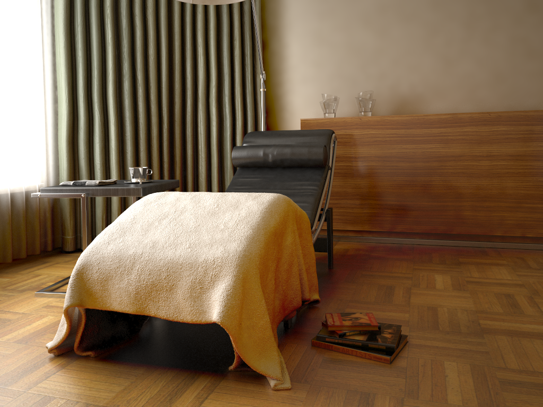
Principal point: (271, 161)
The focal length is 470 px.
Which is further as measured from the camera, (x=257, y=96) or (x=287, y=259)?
(x=257, y=96)

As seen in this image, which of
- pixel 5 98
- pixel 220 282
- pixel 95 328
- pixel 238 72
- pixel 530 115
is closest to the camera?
pixel 220 282

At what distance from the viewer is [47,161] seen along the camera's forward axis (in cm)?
305

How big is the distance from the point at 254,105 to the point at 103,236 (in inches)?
89.5

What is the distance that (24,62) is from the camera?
2925 millimetres

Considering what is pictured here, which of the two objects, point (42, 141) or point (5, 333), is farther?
point (42, 141)

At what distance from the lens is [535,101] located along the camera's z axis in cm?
337

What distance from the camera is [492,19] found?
3.44m

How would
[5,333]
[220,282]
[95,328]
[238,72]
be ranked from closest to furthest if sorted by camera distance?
[220,282]
[95,328]
[5,333]
[238,72]

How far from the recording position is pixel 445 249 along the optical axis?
3.06m

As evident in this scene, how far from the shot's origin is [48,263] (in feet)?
9.51

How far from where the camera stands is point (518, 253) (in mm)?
2938

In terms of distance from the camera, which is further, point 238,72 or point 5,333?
point 238,72

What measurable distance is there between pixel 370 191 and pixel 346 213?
244 mm

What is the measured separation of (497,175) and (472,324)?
155 cm

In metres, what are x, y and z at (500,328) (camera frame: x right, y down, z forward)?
(0.86, 0.62, 1.75)

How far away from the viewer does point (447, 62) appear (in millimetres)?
3539

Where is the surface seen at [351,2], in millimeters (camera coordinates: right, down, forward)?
(641, -1266, 3740)

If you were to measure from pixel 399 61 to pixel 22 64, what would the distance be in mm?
2654

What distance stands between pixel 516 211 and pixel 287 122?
1.83 meters

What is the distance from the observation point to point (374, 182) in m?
3.30

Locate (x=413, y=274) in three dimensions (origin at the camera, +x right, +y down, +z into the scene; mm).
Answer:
(757, 603, 2501)

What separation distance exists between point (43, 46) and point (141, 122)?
0.78 metres
